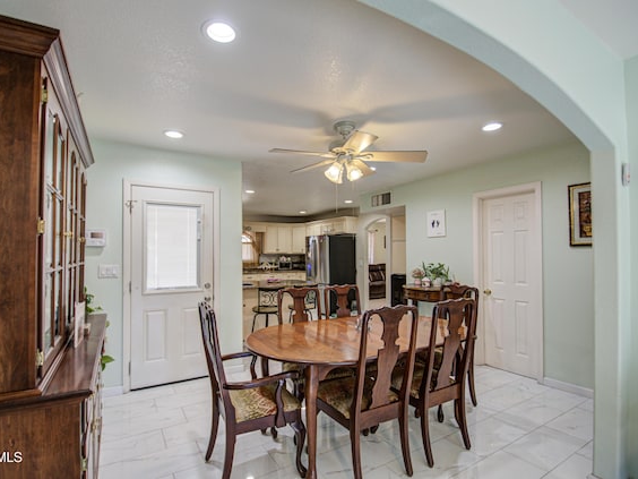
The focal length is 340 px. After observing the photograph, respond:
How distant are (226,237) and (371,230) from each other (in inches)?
186

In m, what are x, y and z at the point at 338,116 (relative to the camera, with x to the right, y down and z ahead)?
(0.15, -0.94, 2.58)

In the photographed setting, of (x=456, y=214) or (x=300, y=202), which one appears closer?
(x=456, y=214)

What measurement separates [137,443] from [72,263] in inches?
55.3

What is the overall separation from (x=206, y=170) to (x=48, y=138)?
2.54 m

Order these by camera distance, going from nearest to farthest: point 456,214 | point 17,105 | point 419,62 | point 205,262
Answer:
1. point 17,105
2. point 419,62
3. point 205,262
4. point 456,214

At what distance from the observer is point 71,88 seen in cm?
136

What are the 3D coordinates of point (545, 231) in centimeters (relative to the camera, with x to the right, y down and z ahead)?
(230, -8, 353)

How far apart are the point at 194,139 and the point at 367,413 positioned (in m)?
2.68

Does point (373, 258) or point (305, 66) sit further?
point (373, 258)

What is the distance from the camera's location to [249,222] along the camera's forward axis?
8552 mm

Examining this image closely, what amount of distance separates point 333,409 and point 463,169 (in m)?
3.39

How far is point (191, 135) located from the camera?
2978mm

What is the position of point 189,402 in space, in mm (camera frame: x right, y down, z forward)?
(-1173, 1469, 2987)

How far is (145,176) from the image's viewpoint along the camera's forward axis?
333 centimetres

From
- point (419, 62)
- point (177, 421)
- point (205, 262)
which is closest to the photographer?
point (419, 62)

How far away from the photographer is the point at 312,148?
341 cm

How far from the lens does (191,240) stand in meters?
3.58

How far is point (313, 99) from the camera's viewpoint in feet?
7.54

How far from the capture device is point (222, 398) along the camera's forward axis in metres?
1.80

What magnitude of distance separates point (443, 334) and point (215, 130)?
251 centimetres

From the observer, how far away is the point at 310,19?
60.1 inches

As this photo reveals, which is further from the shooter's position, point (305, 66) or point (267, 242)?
point (267, 242)
